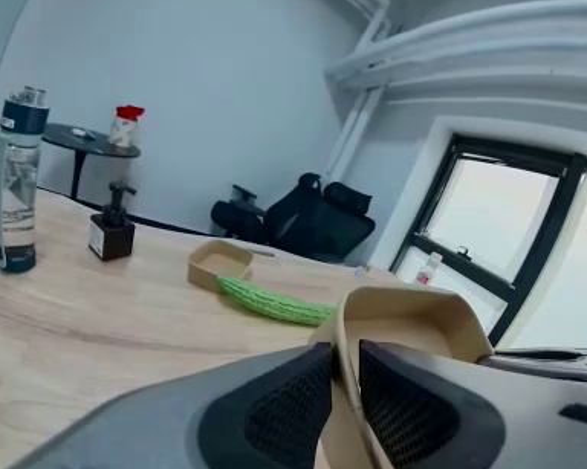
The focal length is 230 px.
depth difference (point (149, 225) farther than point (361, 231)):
0.65m
